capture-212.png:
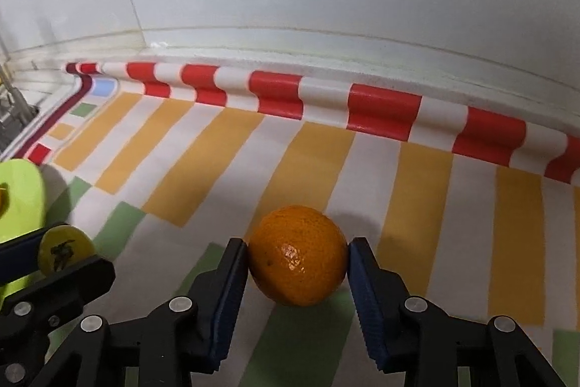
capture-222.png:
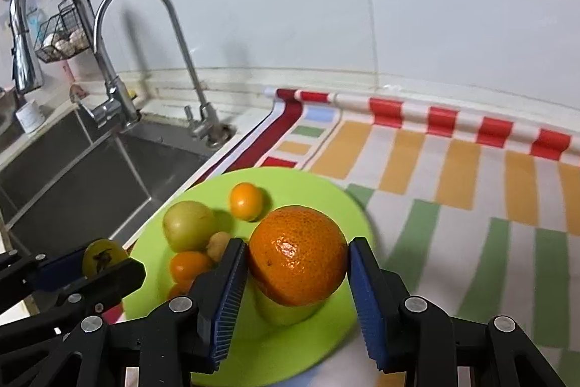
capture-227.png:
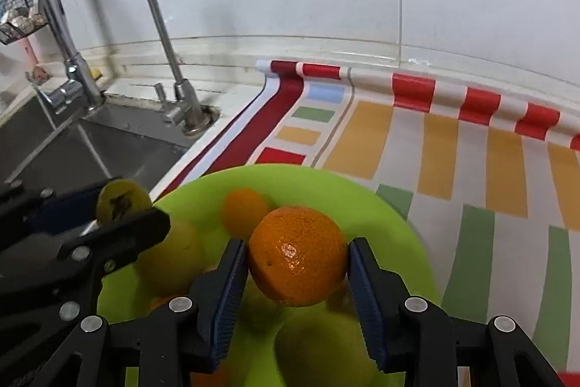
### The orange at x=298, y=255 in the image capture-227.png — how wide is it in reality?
37 millimetres

